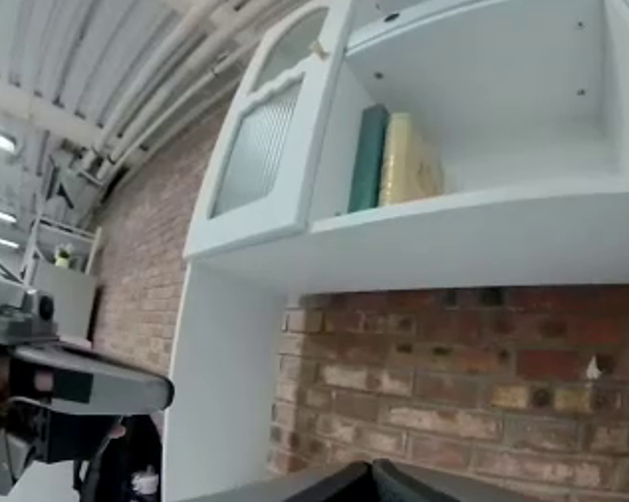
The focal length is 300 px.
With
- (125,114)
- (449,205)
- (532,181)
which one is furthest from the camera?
(125,114)

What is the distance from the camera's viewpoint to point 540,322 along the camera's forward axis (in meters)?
0.41

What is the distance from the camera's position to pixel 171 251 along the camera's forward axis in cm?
150.1

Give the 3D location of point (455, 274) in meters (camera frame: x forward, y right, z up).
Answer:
(0.419, 0.211, -0.031)

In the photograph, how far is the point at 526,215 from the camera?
23.4 cm

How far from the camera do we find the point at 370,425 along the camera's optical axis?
0.55 meters

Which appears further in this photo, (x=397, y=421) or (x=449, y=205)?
(x=397, y=421)

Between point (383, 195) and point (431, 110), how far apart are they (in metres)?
0.25

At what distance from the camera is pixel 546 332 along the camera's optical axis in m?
0.40

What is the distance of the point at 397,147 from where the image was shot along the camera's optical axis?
0.45m

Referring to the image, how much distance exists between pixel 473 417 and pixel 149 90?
288.8cm

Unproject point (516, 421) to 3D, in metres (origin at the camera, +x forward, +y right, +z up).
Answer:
(0.374, 0.335, -0.279)

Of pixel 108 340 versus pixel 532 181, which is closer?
pixel 532 181

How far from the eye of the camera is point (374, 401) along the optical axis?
0.56 m

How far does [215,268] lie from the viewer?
23.59 inches

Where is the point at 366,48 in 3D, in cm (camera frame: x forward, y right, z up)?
(46.4, 7.2, 33.8)

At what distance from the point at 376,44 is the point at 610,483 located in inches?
31.72

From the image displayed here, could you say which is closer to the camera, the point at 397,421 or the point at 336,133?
the point at 336,133

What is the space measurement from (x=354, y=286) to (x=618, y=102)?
546mm

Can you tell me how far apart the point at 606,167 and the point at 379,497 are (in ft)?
1.92

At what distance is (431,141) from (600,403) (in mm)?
597

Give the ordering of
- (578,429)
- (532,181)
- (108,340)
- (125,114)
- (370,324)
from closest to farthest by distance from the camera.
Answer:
1. (578,429)
2. (532,181)
3. (370,324)
4. (108,340)
5. (125,114)

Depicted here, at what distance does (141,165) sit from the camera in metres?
2.76
